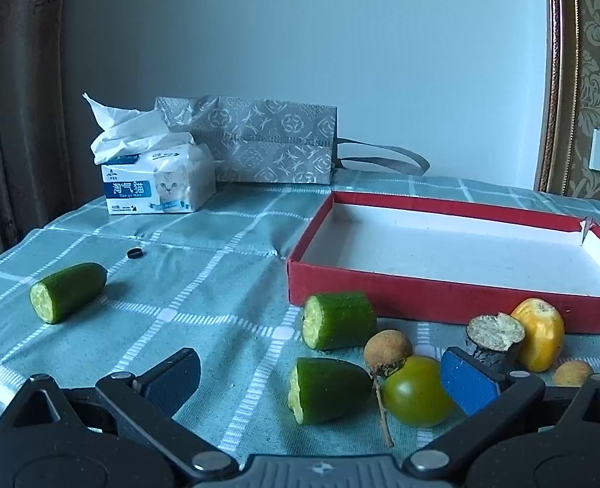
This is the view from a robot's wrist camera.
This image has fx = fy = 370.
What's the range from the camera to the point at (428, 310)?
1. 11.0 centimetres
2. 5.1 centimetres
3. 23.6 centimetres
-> 3. 23.6 centimetres
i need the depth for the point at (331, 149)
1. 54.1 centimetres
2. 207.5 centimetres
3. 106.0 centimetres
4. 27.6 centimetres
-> 1. 54.1 centimetres
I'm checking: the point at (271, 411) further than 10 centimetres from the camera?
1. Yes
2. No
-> 1. Yes
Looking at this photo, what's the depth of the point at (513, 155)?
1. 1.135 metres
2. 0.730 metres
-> 2. 0.730 metres
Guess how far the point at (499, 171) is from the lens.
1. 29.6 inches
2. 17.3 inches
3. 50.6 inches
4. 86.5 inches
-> 1. 29.6 inches
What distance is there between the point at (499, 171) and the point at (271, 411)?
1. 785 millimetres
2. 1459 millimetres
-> 1. 785 millimetres
